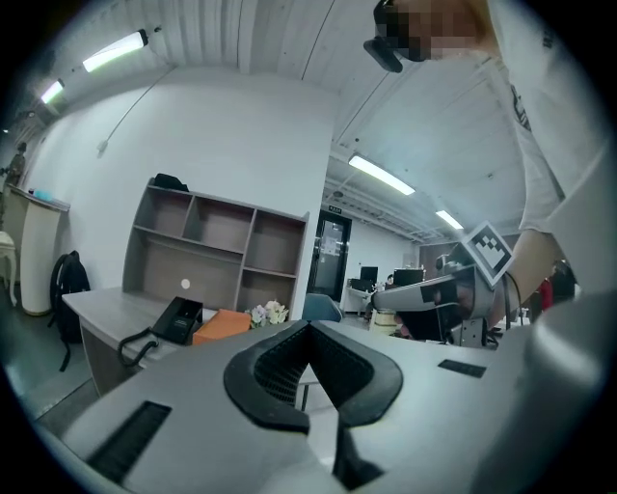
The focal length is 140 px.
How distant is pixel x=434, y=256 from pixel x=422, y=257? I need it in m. around 0.452 m
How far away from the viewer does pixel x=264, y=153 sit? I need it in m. around 0.799 m
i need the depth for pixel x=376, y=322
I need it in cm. around 245.3 cm
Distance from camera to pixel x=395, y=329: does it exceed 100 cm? yes
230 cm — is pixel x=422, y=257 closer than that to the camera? no
